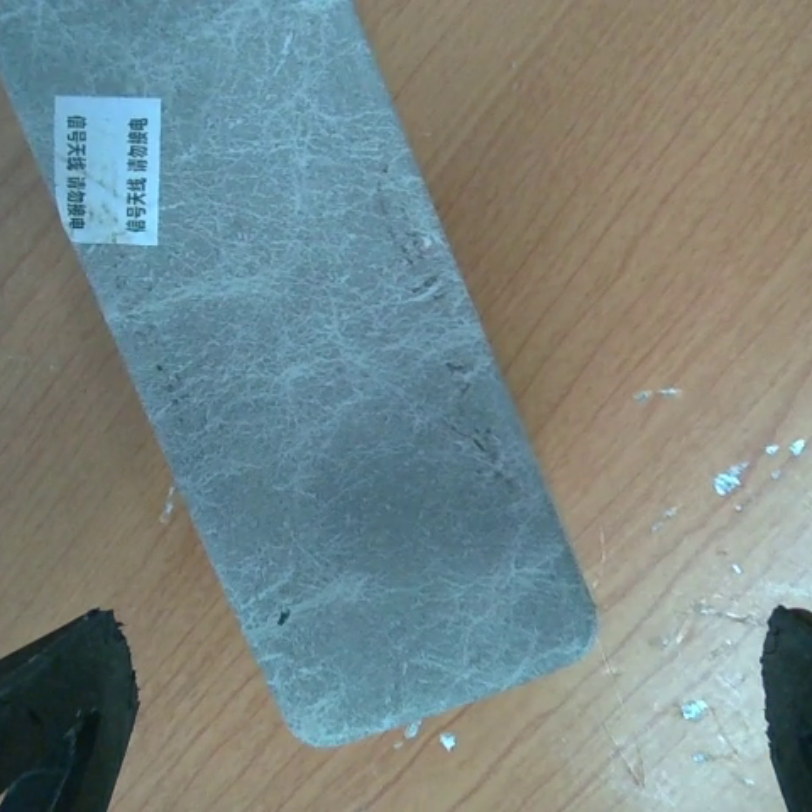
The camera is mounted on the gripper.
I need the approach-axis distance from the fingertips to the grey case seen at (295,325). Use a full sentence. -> The grey case lies ahead of the gripper tips, along the gripper axis, by 43 mm.
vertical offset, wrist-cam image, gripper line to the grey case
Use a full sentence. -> The up/down offset of the grey case from the tool axis, in the gripper's own frame, is 35 mm up.
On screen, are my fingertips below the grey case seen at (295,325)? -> Yes.
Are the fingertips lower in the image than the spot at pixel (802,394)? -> Yes.
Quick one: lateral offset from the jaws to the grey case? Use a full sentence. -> The horizontal offset in the image from the tool tip to the grey case is 27 mm to the left.
